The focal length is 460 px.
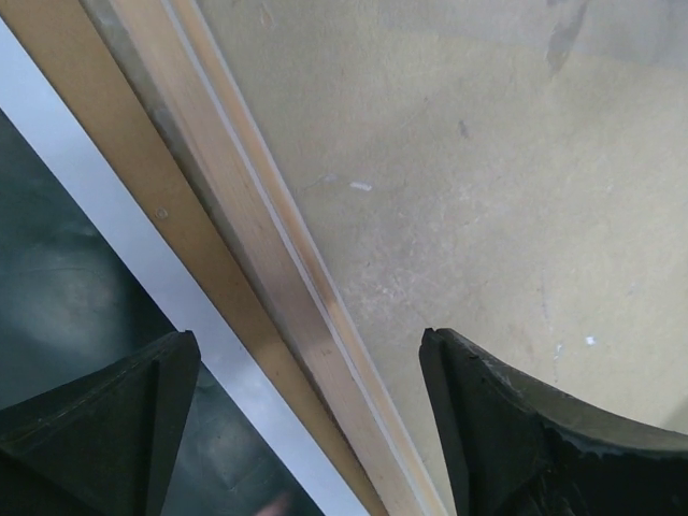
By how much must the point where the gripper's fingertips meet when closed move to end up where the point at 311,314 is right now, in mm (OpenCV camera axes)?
(-4, -3, 46)

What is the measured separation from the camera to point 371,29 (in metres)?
0.181

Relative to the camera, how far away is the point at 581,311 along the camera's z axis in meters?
0.242

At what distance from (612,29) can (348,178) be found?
148 mm

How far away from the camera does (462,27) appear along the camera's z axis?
194mm

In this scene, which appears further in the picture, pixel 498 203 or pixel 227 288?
pixel 498 203

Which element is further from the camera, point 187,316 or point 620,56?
point 620,56

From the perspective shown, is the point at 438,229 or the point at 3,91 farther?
the point at 438,229

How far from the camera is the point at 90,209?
158 mm

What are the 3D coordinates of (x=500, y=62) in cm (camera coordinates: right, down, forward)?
(6.8, -8.5, 20.2)

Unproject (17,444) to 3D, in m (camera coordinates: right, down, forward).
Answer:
(-0.047, 0.027, 0.064)

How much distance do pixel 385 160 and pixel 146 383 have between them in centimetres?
12.8

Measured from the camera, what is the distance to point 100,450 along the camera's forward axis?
0.086m

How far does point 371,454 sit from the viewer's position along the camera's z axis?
216mm

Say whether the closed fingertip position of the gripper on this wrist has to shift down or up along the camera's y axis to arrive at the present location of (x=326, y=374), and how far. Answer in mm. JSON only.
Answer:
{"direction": "down", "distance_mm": 25}

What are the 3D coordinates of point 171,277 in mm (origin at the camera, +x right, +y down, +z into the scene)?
(-65, 7, 171)

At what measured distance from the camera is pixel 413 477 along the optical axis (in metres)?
0.227

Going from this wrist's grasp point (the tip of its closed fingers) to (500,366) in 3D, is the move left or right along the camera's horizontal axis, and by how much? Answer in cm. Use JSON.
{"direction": "right", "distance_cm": 4.7}

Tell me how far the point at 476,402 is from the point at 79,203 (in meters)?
0.141

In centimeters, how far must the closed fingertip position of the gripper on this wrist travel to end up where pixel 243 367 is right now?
5.4

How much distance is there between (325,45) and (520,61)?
0.296ft

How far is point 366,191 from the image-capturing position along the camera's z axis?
0.193 m

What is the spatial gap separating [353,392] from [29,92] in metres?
0.167

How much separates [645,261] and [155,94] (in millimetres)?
254

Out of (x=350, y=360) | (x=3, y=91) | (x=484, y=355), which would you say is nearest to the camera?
(x=484, y=355)

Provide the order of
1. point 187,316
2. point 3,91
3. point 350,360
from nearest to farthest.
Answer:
point 3,91
point 187,316
point 350,360

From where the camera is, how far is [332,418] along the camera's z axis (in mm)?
206
